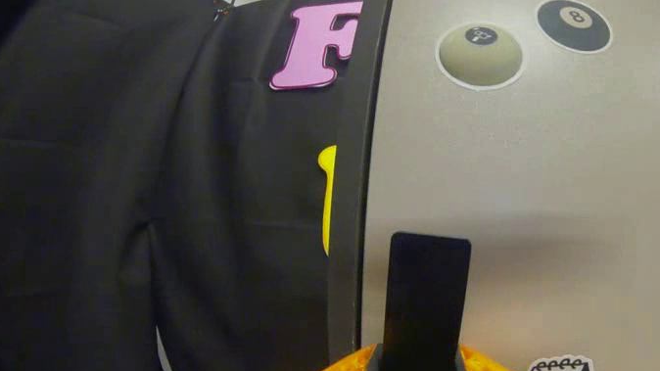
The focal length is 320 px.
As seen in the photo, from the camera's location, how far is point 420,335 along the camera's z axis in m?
0.112

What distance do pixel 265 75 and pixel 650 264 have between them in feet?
2.814

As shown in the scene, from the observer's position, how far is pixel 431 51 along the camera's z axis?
0.489 feet

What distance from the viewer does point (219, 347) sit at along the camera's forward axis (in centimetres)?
71.9

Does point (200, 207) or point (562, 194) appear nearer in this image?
point (562, 194)

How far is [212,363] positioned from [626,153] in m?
0.991

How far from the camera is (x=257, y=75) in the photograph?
794 mm

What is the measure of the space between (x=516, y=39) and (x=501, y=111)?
5.1 cm

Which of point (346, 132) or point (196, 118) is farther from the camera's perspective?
point (196, 118)

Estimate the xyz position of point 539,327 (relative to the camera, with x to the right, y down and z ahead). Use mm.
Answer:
(91, 73, 104)

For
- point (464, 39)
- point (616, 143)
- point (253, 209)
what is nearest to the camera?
point (616, 143)

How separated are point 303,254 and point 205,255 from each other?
27.4cm

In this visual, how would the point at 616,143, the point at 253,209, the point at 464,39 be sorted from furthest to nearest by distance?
1. the point at 253,209
2. the point at 464,39
3. the point at 616,143

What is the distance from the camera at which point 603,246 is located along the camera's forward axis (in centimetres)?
9.8

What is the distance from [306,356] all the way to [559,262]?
0.728 m

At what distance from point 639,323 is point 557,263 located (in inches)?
2.52

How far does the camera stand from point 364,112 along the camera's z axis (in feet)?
0.470

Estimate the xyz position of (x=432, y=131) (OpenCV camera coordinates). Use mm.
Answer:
(45, -29, 135)

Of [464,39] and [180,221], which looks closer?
[464,39]

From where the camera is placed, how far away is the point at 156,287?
77.8cm

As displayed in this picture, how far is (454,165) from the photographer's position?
129 millimetres

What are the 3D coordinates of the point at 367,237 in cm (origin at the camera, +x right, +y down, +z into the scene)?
(1.6, 2.6, 13.6)

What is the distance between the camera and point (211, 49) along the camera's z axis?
0.886 metres
